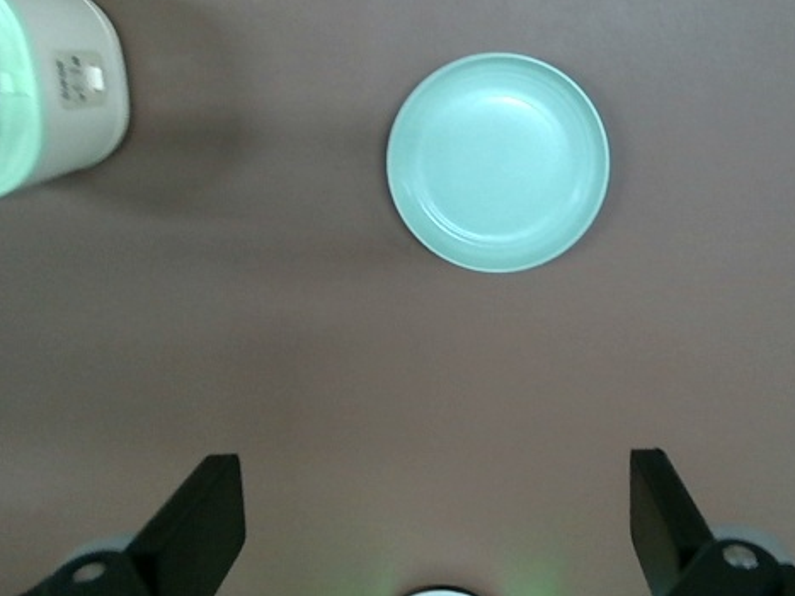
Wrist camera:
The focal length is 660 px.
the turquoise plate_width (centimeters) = 19.9
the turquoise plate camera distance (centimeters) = 60.1
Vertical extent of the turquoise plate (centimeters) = 1.9
